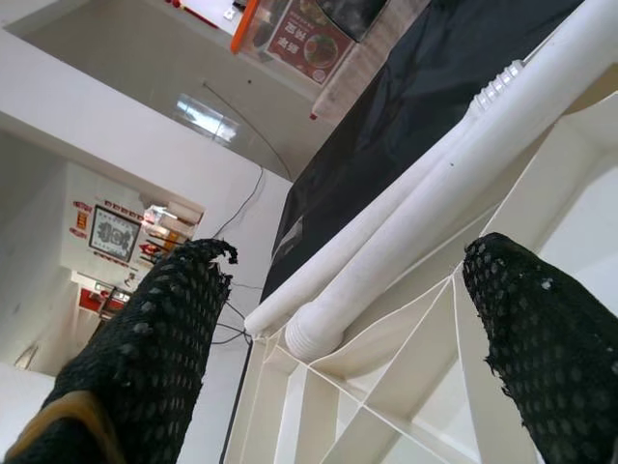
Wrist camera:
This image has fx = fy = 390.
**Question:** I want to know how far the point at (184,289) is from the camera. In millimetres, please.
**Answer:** 76

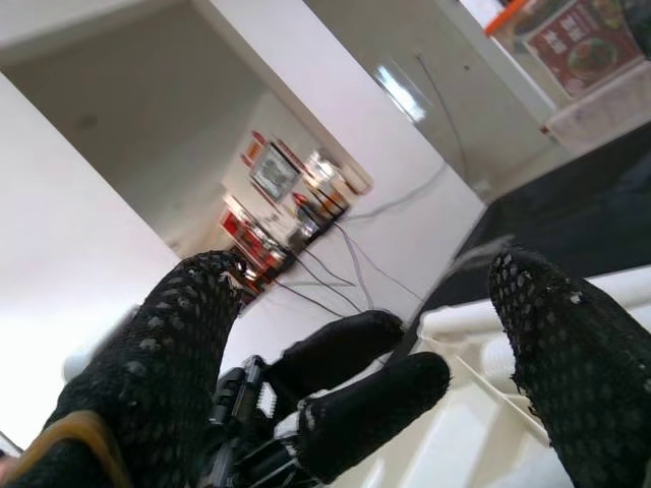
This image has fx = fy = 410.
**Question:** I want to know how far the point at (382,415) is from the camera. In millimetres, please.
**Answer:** 130

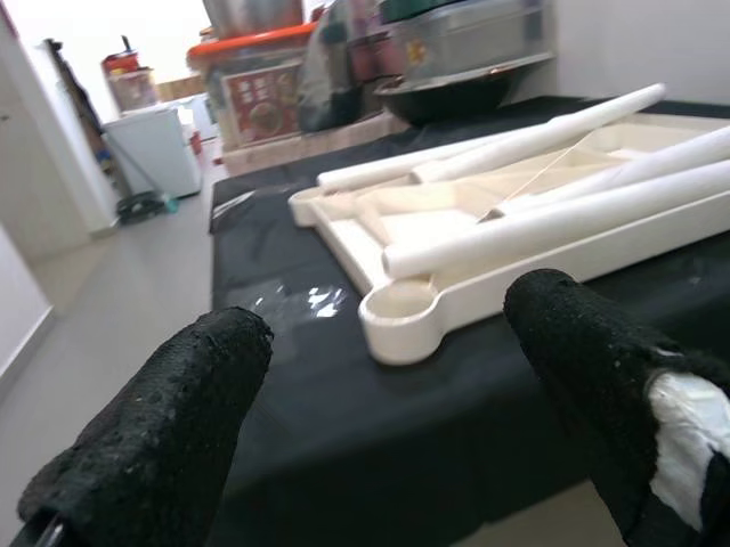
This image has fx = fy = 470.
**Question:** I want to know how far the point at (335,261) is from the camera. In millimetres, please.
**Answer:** 485

